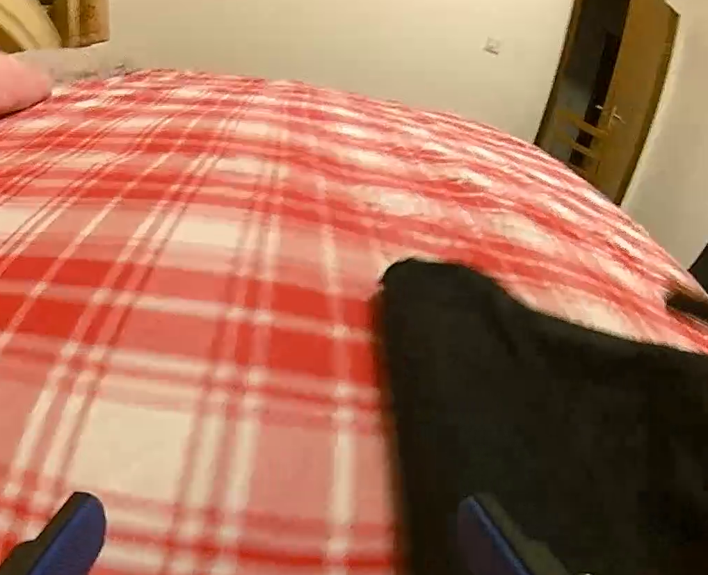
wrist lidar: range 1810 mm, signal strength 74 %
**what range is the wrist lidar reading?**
1810 mm

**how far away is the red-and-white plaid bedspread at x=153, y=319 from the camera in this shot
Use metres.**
0.193

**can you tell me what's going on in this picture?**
a gripper is over a bed with a red and white checked cover and a piece of black fabric lying on it, with a pale wall and a wooden door behind.

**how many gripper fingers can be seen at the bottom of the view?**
two

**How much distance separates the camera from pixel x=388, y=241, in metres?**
0.350

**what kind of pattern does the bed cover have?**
it has a plaid pattern of crossing stripes and squares.

